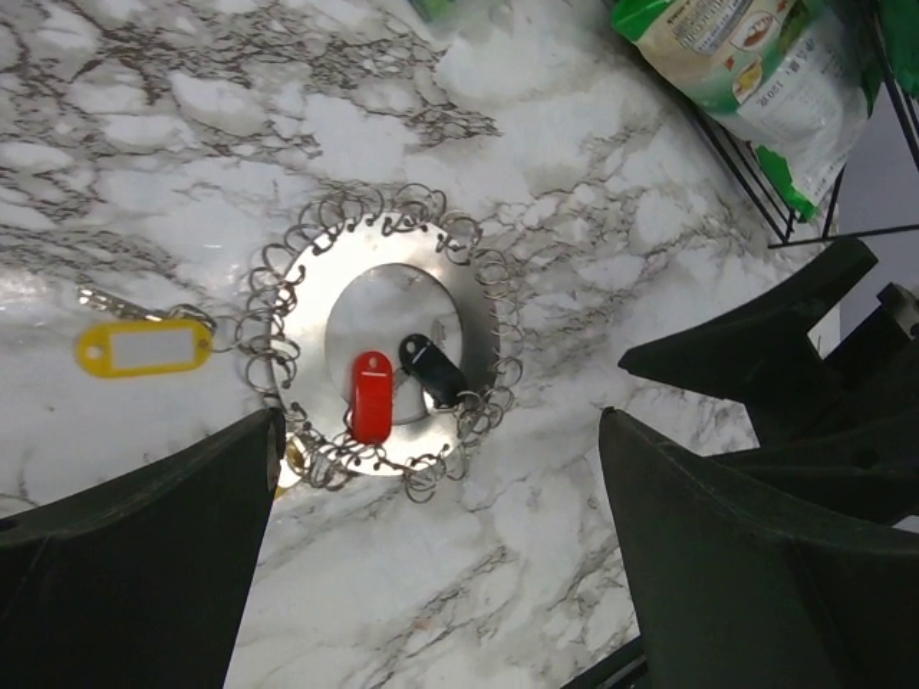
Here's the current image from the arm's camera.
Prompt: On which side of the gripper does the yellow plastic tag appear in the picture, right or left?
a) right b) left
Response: b

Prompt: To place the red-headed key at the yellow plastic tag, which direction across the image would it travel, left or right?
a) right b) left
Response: b

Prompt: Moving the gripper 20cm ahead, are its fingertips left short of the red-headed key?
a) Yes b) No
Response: b

